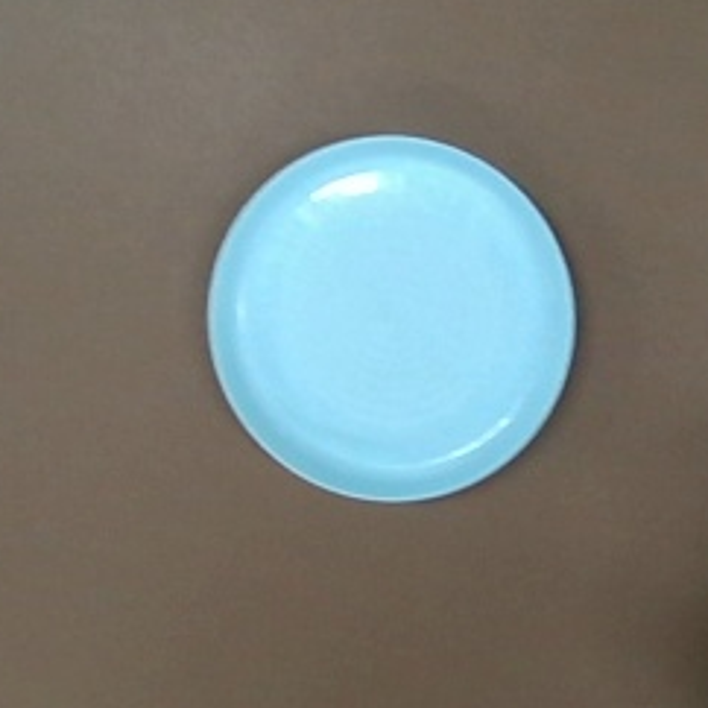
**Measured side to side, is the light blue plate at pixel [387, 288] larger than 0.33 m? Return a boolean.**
false

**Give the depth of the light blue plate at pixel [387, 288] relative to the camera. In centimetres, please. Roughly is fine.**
58 cm

